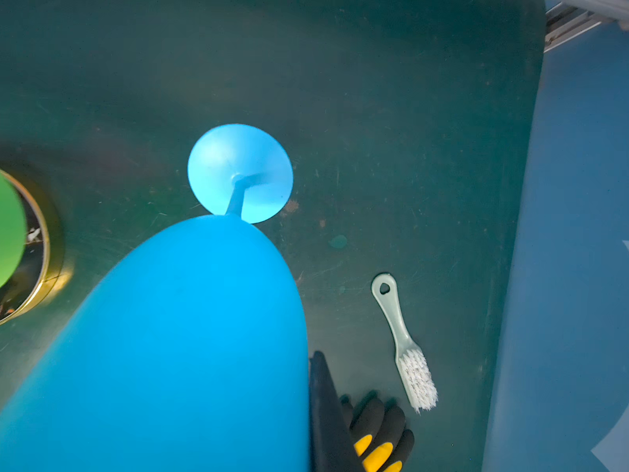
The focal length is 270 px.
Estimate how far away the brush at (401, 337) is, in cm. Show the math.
True size ≈ 16.5 cm
Endpoints: (378, 275), (428, 409)
Size in pixels = √((428 − 378)² + (409 − 275)²) = 143 px
Distance from the camera = focal length × true size / size in pixels = 270 × 16.5 / 143 = 31.2 cm
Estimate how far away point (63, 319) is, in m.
0.28
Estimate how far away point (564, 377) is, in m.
0.32
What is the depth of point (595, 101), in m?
0.31
